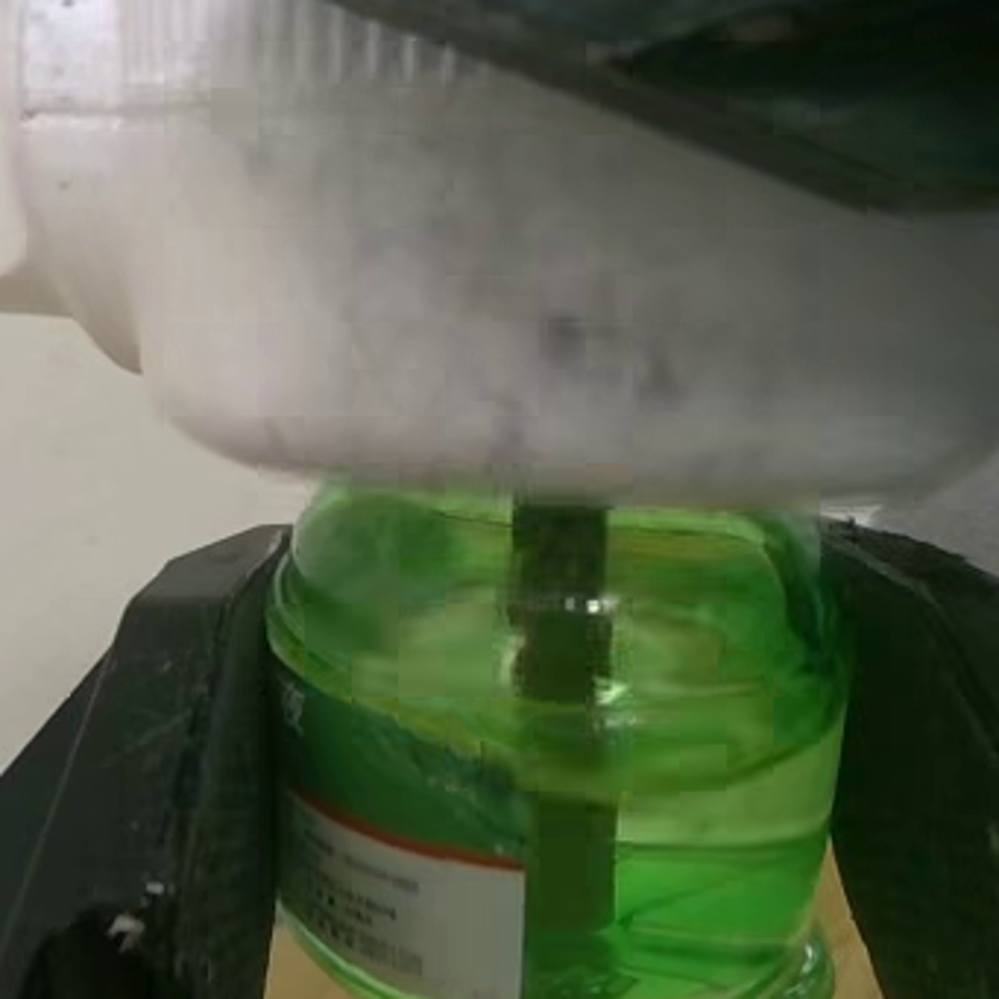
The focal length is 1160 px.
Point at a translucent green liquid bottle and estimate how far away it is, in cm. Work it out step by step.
Pixel: (566, 713)
Edge pixels: (281, 769), (831, 802)
Size in pixels = √((831 − 281)² + (802 − 769)²) = 551 px
True size ≈ 3.6 cm
Distance = focal length × true size ÷ size in pixels = 1160 × 3.6 ÷ 551 = 7.6 cm
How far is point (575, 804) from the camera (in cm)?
6.9
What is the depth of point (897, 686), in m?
0.074
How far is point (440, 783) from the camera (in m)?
0.070
